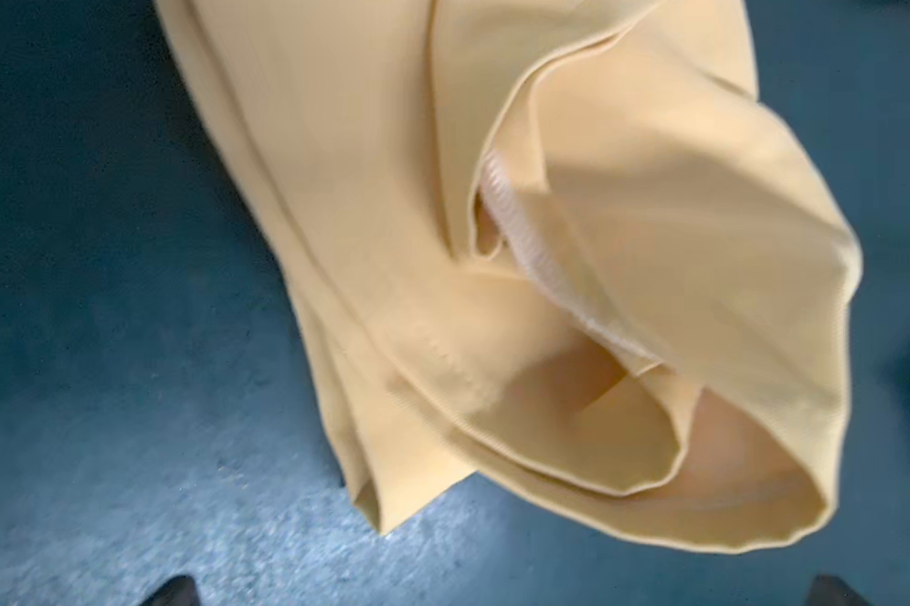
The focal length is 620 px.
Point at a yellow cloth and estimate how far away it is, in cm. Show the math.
Location: (554, 229)
Opposite edges: (286, 280), (756, 99)
Apparent size = sqrt((756 - 286)^2 + (280 - 99)^2) = 504 px
Physical size: about 14.7 cm
Depth = focal length * physical size / apparent size = 620 * 14.7 / 504 = 18.1 cm
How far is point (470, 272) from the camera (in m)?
0.186
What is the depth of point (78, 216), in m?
0.155
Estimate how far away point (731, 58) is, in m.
0.240
